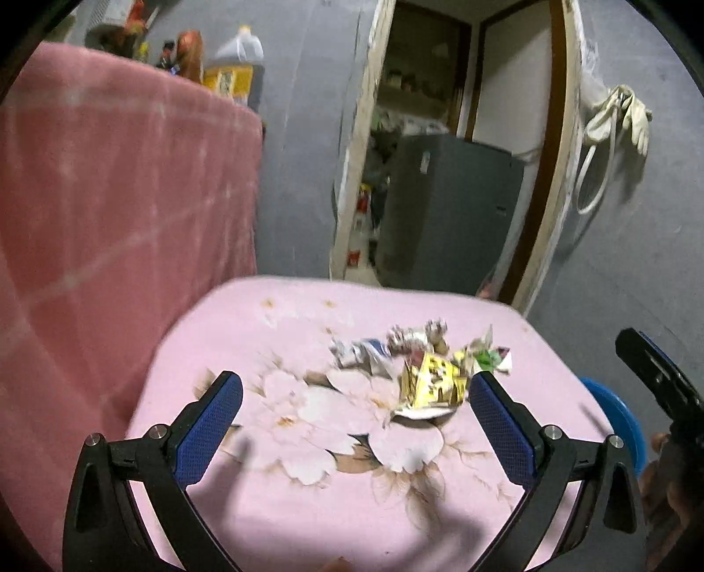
- Q: distance between the spot at pixel (385, 464) and the spot at pixel (432, 477) (centimetres)? No need to be exact.
- 3 centimeters
- Depth of the spot at pixel (333, 86) from the viewer (centimetres)? No need to be exact.
- 49 centimeters
- From the camera, how far is the spot at pixel (432, 477) (centimetres)? No need to be exact.
- 13 centimeters
- What's the camera depth reading for the spot at pixel (432, 463) (centimetres)? No need to be exact.
- 14 centimeters
- Out of the spot at pixel (464, 201) and the spot at pixel (207, 108), which is closer in?
- The spot at pixel (207, 108)
- Between the spot at pixel (385, 464) and the spot at pixel (212, 149), which is nearer the lens?
- The spot at pixel (385, 464)
